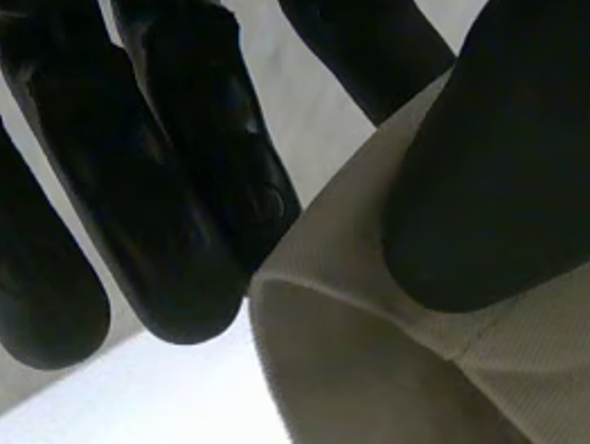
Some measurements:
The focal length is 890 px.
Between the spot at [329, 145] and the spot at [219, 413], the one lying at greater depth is the spot at [329, 145].
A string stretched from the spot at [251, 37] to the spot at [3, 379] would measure 371 mm.
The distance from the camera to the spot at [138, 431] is 609 mm.
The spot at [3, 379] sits 757 mm from the camera.
